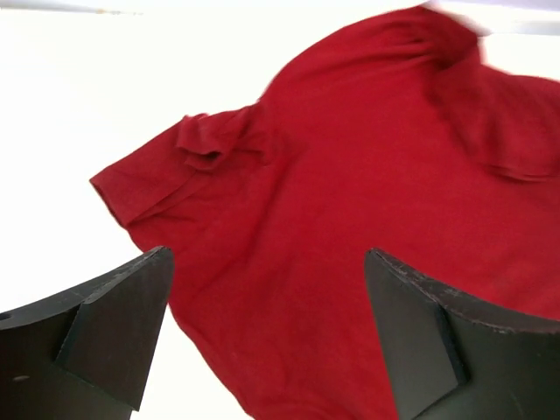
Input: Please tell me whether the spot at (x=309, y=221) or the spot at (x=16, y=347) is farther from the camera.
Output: the spot at (x=309, y=221)
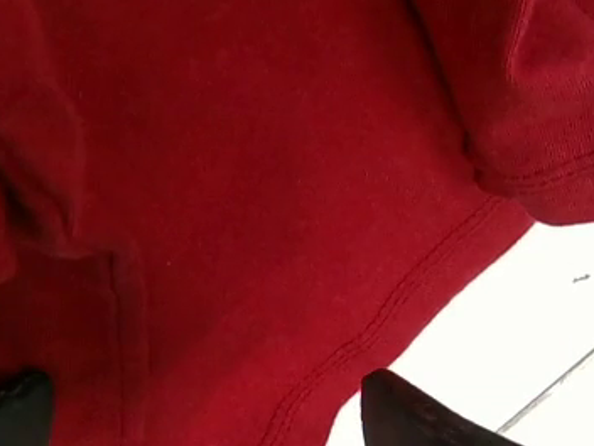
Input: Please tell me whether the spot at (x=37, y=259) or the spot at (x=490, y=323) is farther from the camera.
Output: the spot at (x=490, y=323)
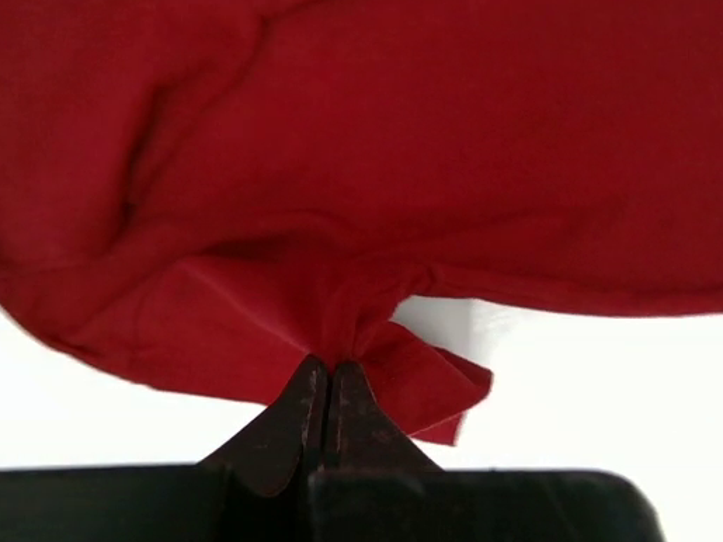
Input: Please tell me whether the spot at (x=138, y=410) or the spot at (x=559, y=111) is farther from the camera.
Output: the spot at (x=138, y=410)
